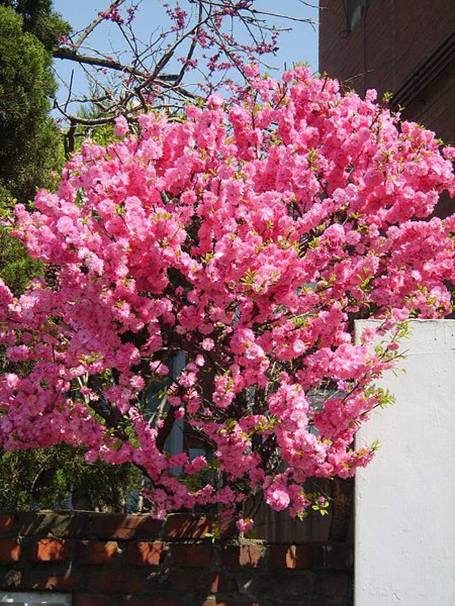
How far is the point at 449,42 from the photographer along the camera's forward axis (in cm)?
796

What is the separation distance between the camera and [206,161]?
15.5ft

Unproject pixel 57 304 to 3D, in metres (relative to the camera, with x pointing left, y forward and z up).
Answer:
(0.89, 4.41, -0.01)

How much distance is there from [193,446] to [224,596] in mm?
6350

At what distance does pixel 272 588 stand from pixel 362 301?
159 centimetres

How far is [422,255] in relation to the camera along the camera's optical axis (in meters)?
4.90

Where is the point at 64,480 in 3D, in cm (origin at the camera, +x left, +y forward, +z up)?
(126, 652, -138)

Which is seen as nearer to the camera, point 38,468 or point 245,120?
point 245,120

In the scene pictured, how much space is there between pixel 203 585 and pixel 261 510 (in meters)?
2.19

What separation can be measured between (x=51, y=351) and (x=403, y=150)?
2469 millimetres

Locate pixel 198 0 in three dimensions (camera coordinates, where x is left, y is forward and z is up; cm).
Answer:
(30, 868, 313)

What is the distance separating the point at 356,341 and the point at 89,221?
1501 mm

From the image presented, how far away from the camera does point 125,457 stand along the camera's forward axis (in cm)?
437

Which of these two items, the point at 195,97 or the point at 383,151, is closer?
the point at 383,151

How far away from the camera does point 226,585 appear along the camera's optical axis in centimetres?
421

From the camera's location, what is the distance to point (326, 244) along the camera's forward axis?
454cm

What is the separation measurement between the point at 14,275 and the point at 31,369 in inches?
32.4

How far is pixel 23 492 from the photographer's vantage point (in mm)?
6328

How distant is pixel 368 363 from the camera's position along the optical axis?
4.11 m

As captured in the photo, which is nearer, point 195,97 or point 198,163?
point 198,163

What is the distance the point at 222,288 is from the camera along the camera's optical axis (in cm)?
427

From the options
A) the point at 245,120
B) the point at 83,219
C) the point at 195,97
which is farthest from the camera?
the point at 195,97

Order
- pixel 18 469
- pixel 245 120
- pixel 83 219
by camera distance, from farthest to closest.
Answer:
pixel 18 469 > pixel 245 120 > pixel 83 219
